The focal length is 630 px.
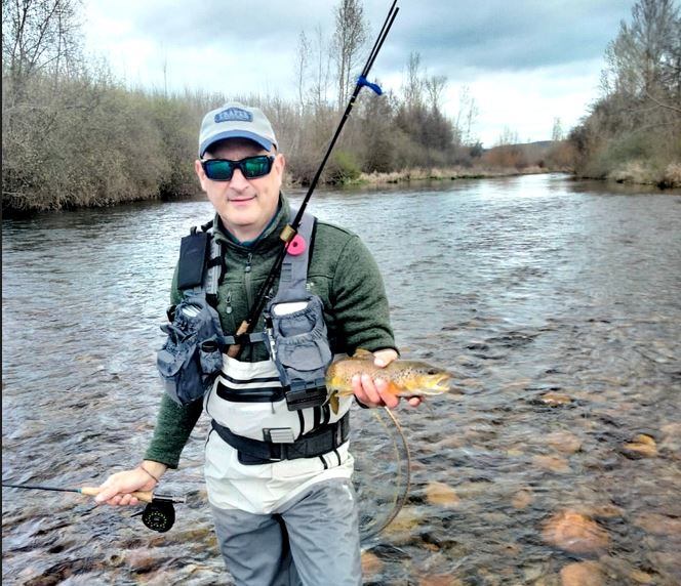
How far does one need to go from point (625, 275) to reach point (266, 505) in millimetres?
9613

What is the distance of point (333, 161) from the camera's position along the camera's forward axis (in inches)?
2078

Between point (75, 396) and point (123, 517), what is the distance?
7.46 ft

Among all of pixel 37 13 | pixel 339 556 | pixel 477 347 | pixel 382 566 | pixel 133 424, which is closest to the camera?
pixel 339 556

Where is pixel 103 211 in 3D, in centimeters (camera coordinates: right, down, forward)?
(-1030, -354, 2725)

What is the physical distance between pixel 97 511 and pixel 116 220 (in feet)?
67.9

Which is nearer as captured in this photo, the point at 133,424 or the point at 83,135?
the point at 133,424

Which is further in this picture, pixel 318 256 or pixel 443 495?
pixel 443 495

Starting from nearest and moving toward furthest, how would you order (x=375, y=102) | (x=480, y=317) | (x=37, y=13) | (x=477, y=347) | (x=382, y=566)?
(x=382, y=566) < (x=477, y=347) < (x=480, y=317) < (x=37, y=13) < (x=375, y=102)

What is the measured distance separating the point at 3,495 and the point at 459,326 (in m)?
5.22

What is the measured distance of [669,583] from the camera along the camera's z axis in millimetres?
3041

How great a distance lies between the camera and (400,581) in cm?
320

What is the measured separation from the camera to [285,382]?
221 cm

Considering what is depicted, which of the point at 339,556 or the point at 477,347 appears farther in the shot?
the point at 477,347

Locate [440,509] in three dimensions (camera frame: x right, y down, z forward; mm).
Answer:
(602, 1307, 3783)

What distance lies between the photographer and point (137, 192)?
3428 centimetres

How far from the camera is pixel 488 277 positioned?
10.9m

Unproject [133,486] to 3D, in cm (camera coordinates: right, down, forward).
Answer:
(-85, 79, 257)

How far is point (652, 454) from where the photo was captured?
429cm

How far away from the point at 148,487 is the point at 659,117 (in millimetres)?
46106

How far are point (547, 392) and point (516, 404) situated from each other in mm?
402

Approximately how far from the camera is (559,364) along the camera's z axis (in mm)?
6188

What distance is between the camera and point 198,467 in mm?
4422
